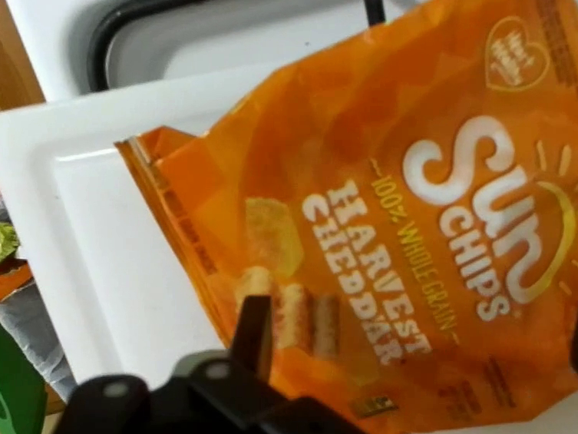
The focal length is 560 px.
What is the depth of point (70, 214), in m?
0.207
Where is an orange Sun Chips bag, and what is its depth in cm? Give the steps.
Location: (400, 193)
Edge pixels: (336, 45), (508, 420)
Size in pixels = sqrt((508 - 336)^2 + (420 - 45)^2) = 413 px
Physical size: about 13.8 cm
Distance = focal length * physical size / size in pixels = 560 * 13.8 / 413 = 18.7 cm
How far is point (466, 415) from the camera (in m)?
0.200
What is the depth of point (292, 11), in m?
0.219
